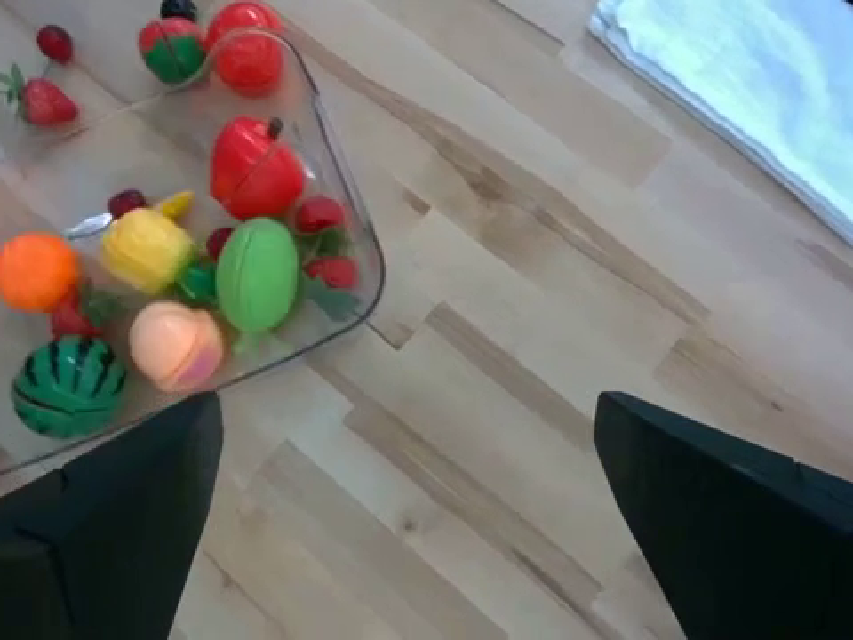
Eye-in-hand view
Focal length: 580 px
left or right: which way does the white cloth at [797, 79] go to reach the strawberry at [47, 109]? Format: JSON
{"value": "left"}
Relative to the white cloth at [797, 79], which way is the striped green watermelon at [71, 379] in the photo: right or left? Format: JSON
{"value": "left"}
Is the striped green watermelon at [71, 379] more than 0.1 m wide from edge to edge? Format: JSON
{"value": false}
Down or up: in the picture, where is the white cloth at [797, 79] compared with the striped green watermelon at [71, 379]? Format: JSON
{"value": "up"}
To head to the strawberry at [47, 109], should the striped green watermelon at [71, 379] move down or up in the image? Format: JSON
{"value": "up"}
